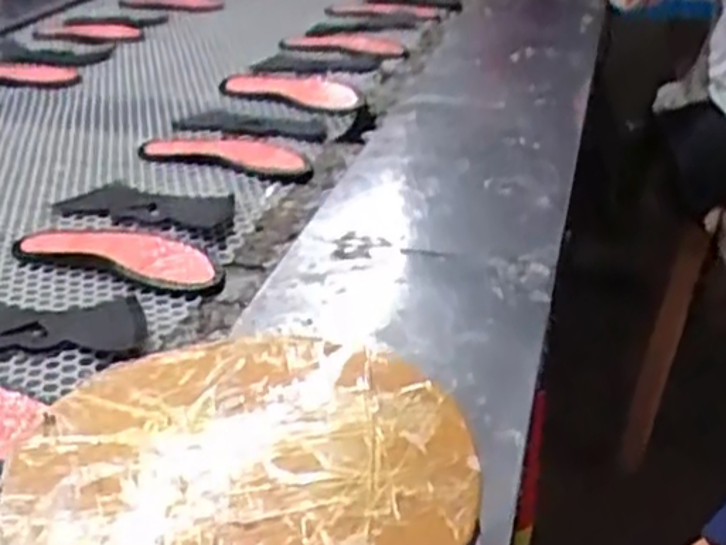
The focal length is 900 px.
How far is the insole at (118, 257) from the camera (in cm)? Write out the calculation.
Opposite edges: (24, 236), (223, 281)
True size ≈ 19.9 cm
Size in the image = √((223 − 24)² + (281 − 236)²) = 204 px
Depth = focal length × true size / size in the image = 900 × 19.9 / 204 = 87.8 cm
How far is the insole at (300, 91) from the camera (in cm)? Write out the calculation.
Opposite edges: (223, 80), (364, 102)
True size ≈ 20.2 cm
Size in the image = √((364 − 223)² + (102 − 80)²) = 143 px
Depth = focal length × true size / size in the image = 900 × 20.2 / 143 = 127.1 cm
